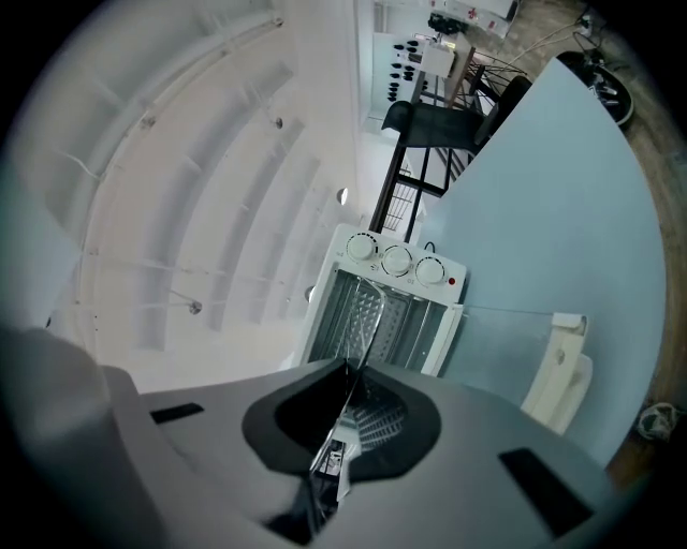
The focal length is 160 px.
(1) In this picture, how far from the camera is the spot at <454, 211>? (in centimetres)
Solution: Approximately 42.6 centimetres.
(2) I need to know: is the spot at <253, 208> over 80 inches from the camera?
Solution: Yes.
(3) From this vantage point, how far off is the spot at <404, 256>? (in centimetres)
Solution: Approximately 25.8 centimetres.
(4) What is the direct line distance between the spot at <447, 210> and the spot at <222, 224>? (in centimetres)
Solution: Approximately 347.5 centimetres.
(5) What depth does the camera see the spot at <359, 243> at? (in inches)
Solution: Approximately 10.5 inches.
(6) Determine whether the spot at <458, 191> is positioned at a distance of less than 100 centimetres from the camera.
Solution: Yes.
